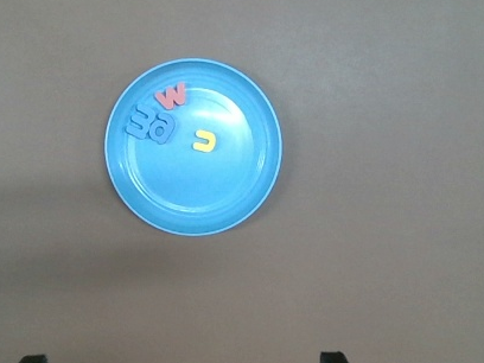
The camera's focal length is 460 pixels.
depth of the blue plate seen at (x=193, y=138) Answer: 530mm
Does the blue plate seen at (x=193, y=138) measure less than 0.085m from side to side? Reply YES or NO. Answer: NO
